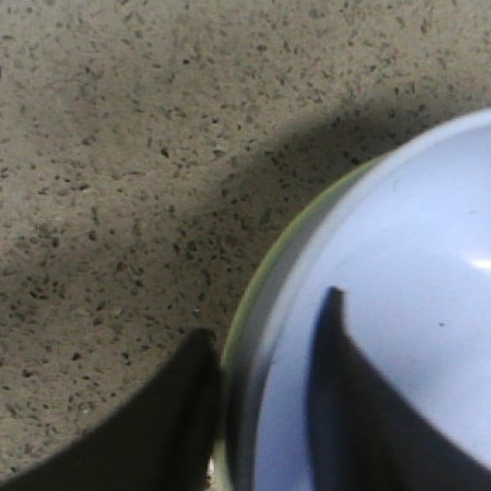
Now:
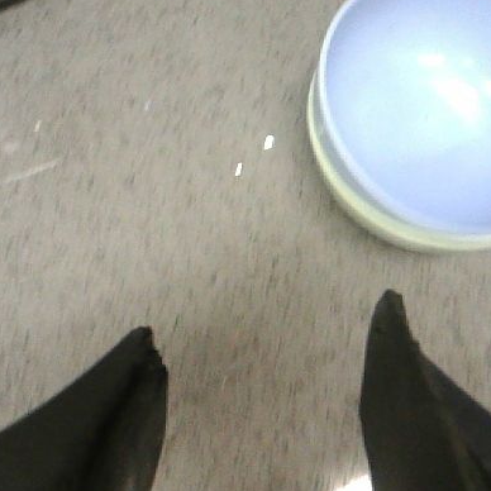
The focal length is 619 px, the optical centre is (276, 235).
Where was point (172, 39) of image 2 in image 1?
out of view
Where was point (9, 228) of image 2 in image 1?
out of view
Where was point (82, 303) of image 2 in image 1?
out of view
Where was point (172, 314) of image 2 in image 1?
out of view
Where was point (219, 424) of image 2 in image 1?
out of view
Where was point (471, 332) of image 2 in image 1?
out of view
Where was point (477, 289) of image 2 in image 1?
out of view
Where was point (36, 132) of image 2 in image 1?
out of view
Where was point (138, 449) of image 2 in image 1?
on the gripper
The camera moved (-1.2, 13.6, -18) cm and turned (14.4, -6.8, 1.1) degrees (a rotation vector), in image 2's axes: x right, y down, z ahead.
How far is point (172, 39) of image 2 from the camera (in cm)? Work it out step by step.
In image 1: out of view, so can't triangulate
Estimated depth: about 37.1 cm
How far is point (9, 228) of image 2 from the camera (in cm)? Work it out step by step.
In image 1: out of view, so can't triangulate
Estimated depth: about 32.3 cm
